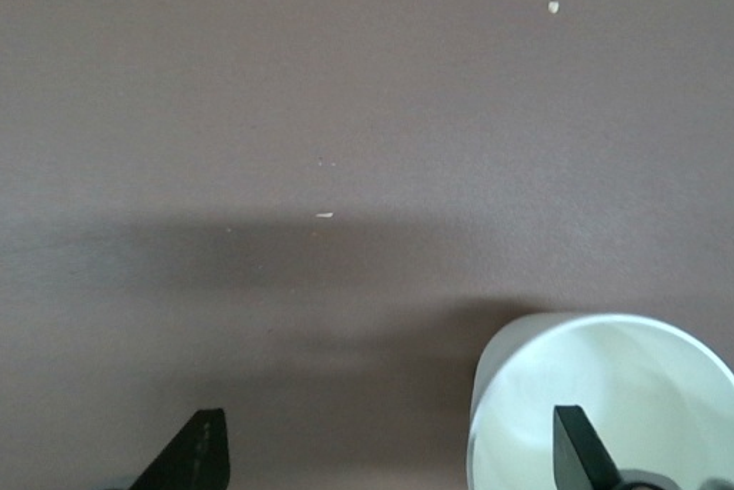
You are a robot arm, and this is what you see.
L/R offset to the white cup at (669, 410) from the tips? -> That's 9.7 cm to the right.
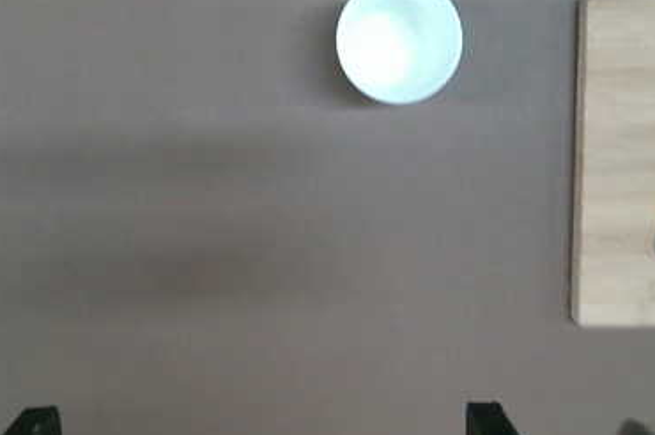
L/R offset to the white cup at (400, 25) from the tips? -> That's 7.7 cm to the right.
